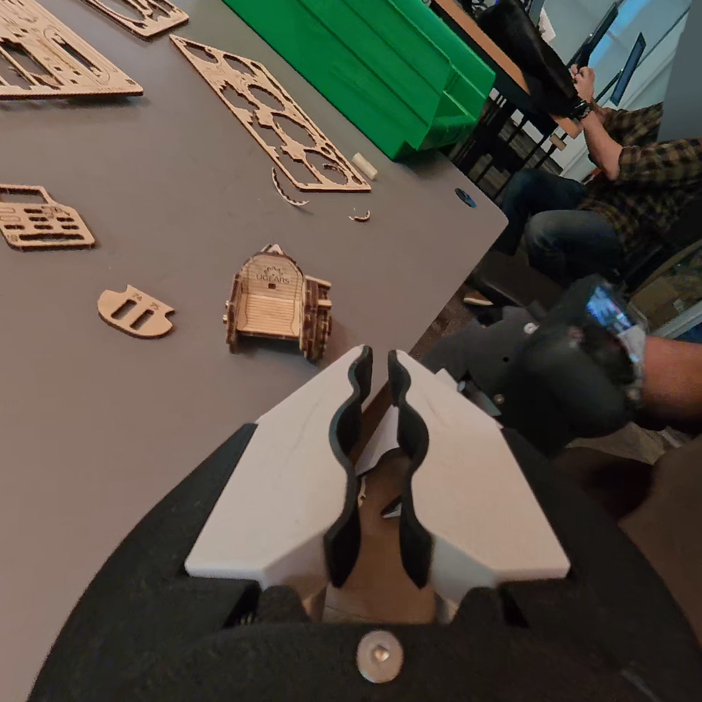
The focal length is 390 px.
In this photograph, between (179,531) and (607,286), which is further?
(607,286)

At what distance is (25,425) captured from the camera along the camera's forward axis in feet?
0.434

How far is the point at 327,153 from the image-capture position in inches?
14.33

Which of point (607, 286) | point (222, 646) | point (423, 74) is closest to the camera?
point (222, 646)

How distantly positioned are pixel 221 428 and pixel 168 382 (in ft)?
0.091

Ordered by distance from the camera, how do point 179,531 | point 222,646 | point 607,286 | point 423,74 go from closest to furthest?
point 222,646
point 179,531
point 607,286
point 423,74

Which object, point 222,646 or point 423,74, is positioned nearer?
point 222,646

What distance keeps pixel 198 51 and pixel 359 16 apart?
14.9 centimetres

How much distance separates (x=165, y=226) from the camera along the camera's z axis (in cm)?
21.7

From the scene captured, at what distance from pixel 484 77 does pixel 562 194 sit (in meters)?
1.541

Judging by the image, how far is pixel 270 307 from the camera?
0.193m

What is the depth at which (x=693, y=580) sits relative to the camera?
0.156 metres

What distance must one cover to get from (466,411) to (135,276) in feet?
0.529

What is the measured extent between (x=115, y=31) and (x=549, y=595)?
1.331 ft

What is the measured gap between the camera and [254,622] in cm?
5.9

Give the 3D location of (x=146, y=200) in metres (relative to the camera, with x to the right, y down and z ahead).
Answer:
(-0.103, -0.075, 0.222)

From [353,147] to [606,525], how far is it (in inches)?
16.49

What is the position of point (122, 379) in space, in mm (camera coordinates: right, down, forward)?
(-85, 12, 156)

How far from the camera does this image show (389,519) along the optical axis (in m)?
0.173

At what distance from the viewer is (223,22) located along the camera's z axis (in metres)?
0.423

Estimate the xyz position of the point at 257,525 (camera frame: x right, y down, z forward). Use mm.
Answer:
(-17, 32, 70)

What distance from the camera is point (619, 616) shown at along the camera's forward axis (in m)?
0.051
